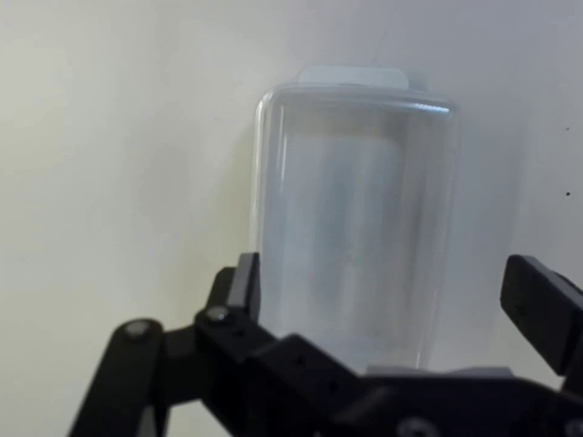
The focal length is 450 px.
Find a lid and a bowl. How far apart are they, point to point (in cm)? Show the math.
Lid: pixel (354, 76), depth ≈ 24.9 cm
Bowl: pixel (354, 195), depth ≈ 26.0 cm
Offset across the image ≈ 6.6 cm
Depth offset = 26.0 - 24.9 = 1.1 cm
Straight-line distance = sqrt(offset across the image^2 + depth offset^2) = sqrt(6.6^2 + 1.1^2) = 6.7 cm
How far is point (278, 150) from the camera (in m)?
0.26
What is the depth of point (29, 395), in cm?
30.0
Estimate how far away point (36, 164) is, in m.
0.27
